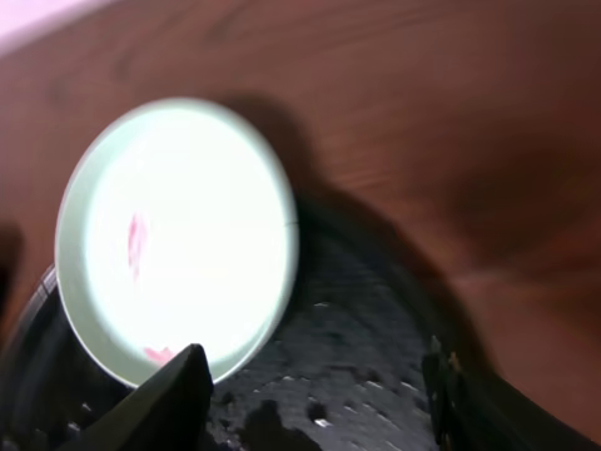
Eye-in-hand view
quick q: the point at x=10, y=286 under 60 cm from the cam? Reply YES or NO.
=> YES.
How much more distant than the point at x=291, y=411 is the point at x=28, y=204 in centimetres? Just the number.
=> 15.3
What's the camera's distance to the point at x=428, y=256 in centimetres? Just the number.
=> 23.0
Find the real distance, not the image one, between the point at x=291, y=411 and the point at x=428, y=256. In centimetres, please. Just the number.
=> 11.9
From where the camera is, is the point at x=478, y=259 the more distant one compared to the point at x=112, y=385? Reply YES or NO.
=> NO.
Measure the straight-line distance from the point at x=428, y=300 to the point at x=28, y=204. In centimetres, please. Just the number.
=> 37.2
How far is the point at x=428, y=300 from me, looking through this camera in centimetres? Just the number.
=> 22.2
